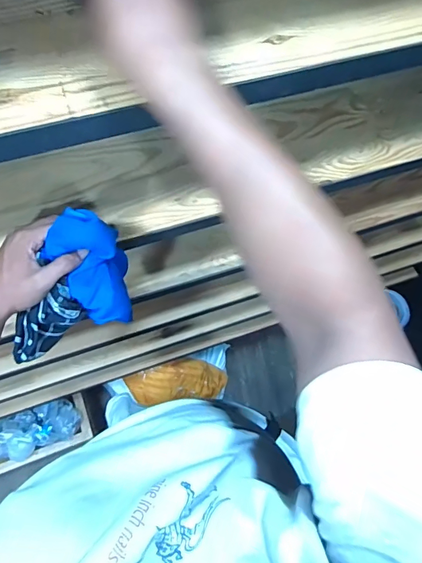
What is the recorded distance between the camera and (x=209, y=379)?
1.719m

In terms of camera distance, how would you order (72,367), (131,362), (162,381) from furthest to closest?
(162,381) → (131,362) → (72,367)

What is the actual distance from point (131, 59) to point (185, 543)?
0.343 metres

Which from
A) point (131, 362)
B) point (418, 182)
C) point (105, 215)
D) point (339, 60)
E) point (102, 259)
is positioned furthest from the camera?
point (131, 362)

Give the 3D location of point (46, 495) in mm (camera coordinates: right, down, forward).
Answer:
(-134, 173, 343)

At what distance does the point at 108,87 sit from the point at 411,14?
0.315 meters

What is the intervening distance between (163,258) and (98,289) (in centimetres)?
31.9

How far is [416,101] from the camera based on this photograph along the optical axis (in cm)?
69.8

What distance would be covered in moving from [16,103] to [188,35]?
0.162 metres

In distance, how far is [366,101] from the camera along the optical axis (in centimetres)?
69.7

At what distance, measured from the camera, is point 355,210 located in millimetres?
858

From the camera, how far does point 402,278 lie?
1644mm

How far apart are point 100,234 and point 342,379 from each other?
302 mm

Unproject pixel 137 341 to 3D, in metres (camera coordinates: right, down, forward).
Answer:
(-0.206, 0.169, 1.178)

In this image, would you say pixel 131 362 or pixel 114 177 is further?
pixel 131 362

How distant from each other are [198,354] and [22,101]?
1.439 m

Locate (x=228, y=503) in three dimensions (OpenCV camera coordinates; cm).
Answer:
(1.3, 15.9, 30.3)

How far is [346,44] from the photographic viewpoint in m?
0.403

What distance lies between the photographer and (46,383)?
3.792ft

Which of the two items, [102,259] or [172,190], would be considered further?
[172,190]

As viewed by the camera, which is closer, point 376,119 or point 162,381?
point 376,119

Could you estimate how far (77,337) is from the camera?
3.124 ft

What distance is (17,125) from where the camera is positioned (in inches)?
13.61
